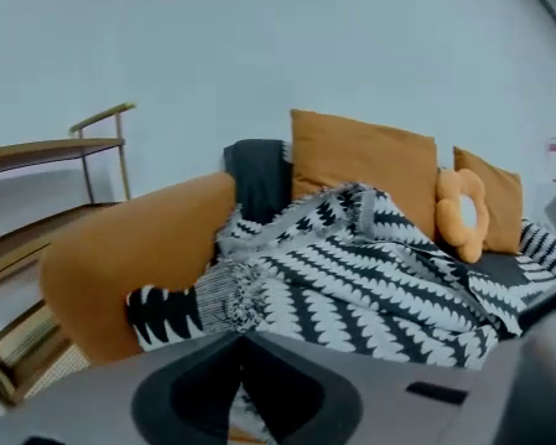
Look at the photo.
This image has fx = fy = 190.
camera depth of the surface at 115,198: 62.2 cm
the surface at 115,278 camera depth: 11.5 cm
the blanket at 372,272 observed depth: 33.9 cm
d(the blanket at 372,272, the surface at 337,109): 58.4 cm
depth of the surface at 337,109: 64.2 cm
